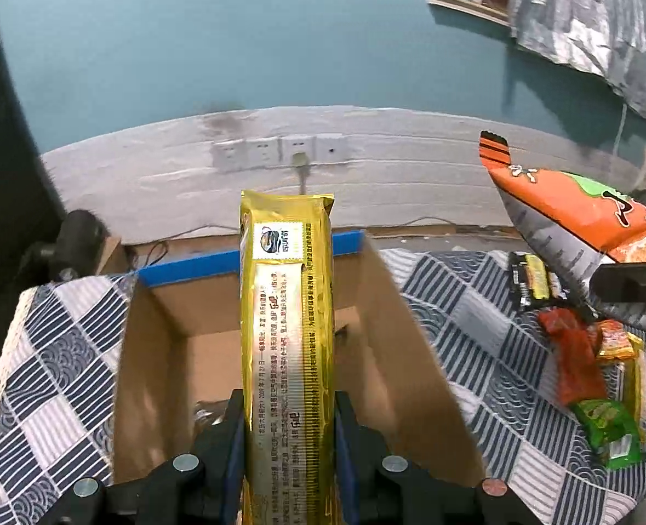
Please tell me the depth of the spot at pixel [322, 204] as seen from the camera. I need it in centimeters. Answer in JSON.
Answer: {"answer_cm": 13.9}
Looking at this photo, what's the depth of the spot at pixel [212, 395]? I need it in centimeters. Answer in JSON.
Answer: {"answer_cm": 30.5}
Range to the spot at pixel [241, 37]? I need it in centimeters. Answer in JSON.
Answer: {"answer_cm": 60.0}
distance from camera to the spot at pixel [229, 209]? I need it in centimeters. Answer in JSON.
Answer: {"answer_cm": 91.8}
Roughly how far is the spot at pixel [284, 400] from the spot at pixel [241, 37] in the actual scene? I need it in centimeters. Answer in JSON.
Answer: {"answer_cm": 75.2}
